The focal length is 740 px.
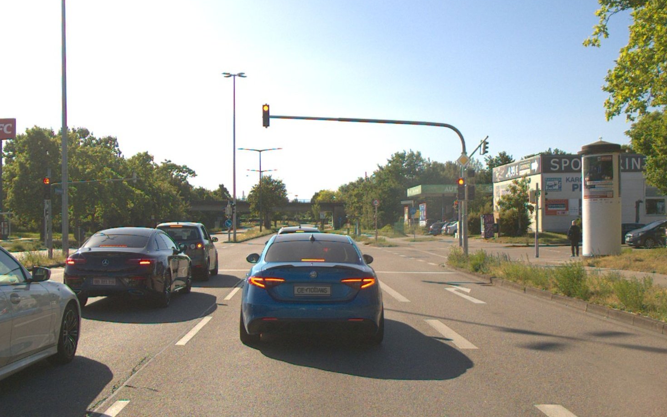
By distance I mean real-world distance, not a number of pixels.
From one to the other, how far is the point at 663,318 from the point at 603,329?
3.40 ft

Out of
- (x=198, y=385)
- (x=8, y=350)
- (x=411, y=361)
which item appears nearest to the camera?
(x=8, y=350)

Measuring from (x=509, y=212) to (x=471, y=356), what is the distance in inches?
2064

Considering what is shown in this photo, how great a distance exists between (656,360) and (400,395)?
3834 millimetres

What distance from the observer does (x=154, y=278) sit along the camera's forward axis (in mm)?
13051

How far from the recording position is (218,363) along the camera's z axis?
321 inches

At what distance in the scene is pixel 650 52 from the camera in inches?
724

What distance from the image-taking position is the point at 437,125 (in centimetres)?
2946

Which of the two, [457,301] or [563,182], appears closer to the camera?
[457,301]

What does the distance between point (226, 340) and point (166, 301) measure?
14.0 feet

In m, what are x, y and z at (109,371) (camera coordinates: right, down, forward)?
(-2.35, 1.63, 7.65)

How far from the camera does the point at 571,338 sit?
1054cm

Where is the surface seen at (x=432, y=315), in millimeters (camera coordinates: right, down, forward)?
(1753, 1807, 13075)

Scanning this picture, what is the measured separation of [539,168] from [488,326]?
168 ft

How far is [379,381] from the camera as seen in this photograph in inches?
293

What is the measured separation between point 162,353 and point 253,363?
126 cm

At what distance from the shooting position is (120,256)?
1292 centimetres

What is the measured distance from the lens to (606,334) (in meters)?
11.0

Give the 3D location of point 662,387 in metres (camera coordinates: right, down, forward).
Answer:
(3.27, 1.70, 7.35)

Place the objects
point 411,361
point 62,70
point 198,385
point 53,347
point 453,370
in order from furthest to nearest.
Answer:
point 62,70 → point 411,361 → point 453,370 → point 53,347 → point 198,385

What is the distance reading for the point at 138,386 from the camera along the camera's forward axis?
22.9 feet

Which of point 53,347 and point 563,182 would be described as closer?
point 53,347

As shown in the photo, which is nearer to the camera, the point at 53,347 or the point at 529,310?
the point at 53,347
